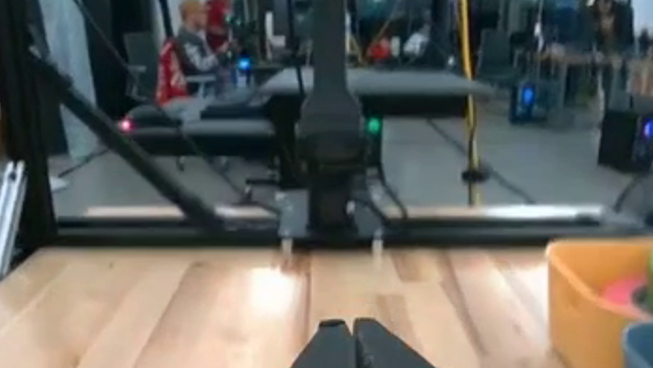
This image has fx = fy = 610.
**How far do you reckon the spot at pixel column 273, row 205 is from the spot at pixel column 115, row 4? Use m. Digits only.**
5.07

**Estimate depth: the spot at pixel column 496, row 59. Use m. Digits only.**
5.71

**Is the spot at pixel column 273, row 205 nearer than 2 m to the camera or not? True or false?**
true

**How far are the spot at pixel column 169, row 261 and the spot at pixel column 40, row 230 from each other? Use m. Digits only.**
0.18

